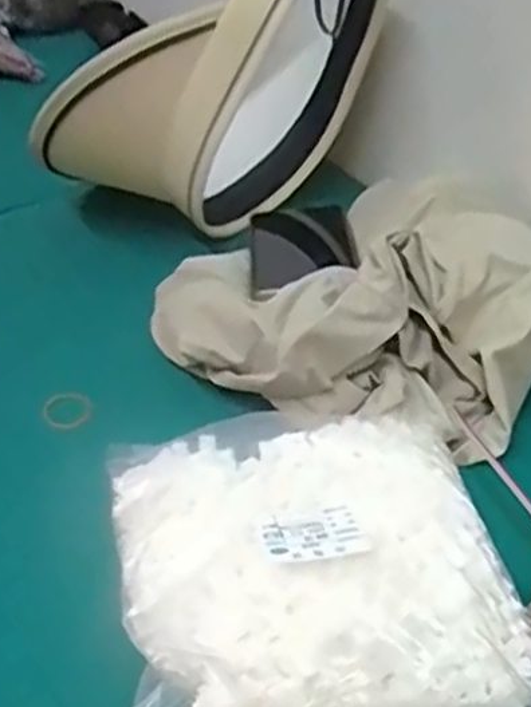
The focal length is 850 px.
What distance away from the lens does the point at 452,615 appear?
0.380 meters

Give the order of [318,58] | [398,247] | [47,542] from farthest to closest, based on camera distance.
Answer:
[47,542] → [318,58] → [398,247]

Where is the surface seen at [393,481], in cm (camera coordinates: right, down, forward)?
(6.7, 6.7, 44.1)

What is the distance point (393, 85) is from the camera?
28.58 inches

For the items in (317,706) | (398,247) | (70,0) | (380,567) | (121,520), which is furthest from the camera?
(70,0)

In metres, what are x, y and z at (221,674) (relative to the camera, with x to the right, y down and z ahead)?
(-0.020, 0.147, 0.373)

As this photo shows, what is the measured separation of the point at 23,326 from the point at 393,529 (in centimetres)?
53.9

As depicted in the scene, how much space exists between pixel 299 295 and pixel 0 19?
0.681m

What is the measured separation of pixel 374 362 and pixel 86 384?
43.7 cm

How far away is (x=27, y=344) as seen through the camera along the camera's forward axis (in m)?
0.860

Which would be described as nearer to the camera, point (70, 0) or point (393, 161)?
point (393, 161)

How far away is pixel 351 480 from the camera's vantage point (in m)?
0.444

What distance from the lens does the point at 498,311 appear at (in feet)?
1.768

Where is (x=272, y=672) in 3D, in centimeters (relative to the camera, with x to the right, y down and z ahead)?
(0.3, 14.1, 36.1)

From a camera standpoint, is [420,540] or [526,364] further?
[526,364]

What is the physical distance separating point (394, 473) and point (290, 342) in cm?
10.3

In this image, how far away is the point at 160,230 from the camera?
78.7 cm

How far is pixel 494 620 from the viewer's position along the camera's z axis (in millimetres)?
387

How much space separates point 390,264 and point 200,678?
26.5 centimetres

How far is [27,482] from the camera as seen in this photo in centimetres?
90.7

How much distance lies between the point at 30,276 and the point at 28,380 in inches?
4.49

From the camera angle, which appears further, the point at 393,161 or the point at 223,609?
the point at 393,161

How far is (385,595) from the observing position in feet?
1.255
